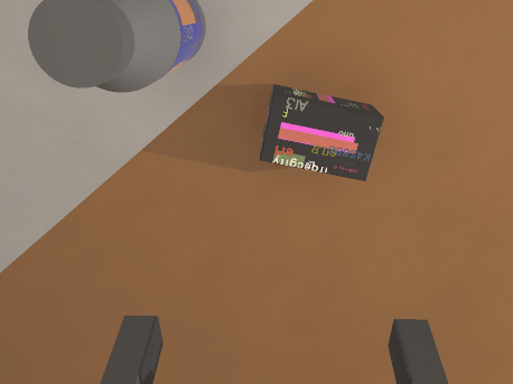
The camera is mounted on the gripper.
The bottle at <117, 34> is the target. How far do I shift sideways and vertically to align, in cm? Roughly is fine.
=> 5 centimeters to the left; 6 centimeters up
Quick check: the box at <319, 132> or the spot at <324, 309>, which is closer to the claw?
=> the box at <319, 132>
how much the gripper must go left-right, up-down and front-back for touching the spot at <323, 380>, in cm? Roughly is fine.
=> 3 centimeters to the right; 23 centimeters down; 13 centimeters forward
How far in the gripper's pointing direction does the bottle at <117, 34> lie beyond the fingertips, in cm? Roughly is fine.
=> 6 centimeters
